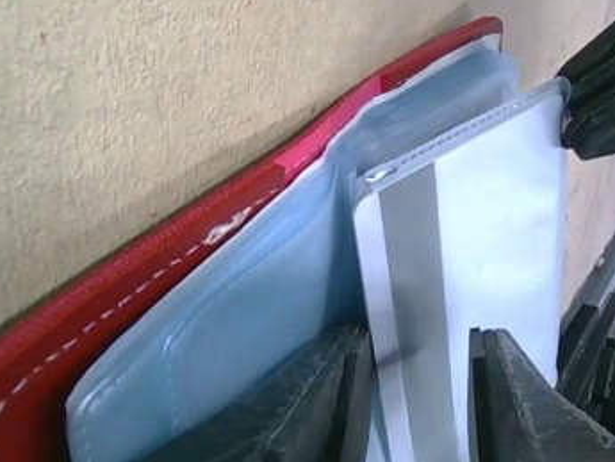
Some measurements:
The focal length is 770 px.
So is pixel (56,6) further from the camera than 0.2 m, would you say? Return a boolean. False
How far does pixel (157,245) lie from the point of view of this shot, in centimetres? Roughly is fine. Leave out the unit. 10
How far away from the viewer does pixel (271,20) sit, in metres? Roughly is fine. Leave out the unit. 0.12
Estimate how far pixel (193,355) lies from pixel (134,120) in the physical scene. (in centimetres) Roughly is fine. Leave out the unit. 3
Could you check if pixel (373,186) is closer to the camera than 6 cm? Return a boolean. False
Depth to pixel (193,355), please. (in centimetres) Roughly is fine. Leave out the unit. 11
